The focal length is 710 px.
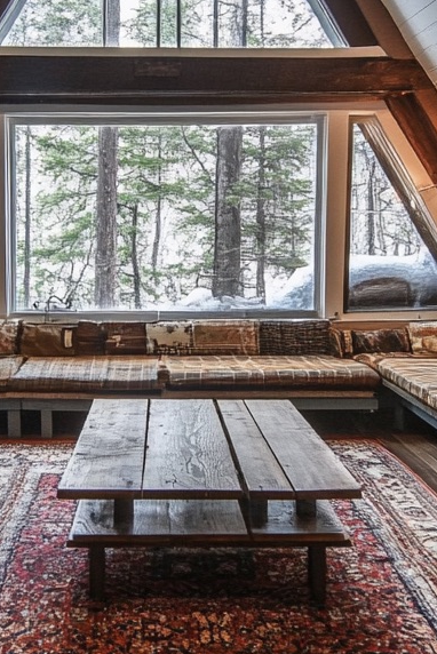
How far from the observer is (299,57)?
469 centimetres

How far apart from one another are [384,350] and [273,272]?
0.97 m

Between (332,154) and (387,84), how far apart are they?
0.67m

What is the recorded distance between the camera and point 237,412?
3555mm

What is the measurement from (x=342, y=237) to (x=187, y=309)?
1.27 meters

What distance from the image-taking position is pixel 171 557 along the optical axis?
300 centimetres

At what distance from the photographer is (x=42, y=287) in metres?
5.25

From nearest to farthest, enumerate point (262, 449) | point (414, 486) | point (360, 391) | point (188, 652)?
point (188, 652), point (262, 449), point (414, 486), point (360, 391)

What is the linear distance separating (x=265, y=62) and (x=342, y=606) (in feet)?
11.2

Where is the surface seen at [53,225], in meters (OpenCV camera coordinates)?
(-1.23, -0.77, 5.18)

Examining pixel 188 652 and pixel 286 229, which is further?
pixel 286 229

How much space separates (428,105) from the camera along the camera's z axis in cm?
482

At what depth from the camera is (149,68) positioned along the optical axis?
4.57 metres

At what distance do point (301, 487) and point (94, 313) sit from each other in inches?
120

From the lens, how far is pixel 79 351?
16.7 feet

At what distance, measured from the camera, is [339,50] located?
15.6 ft

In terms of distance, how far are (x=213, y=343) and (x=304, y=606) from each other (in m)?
2.70

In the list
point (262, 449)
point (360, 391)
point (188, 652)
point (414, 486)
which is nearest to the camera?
point (188, 652)

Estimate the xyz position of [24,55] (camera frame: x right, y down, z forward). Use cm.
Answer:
(-129, -181, 446)

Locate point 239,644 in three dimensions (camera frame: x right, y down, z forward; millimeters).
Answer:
(59, 986, 2416)

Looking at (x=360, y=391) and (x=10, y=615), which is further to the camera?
(x=360, y=391)

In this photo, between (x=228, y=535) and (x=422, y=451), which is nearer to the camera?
(x=228, y=535)

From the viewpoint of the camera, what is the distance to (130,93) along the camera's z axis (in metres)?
4.69
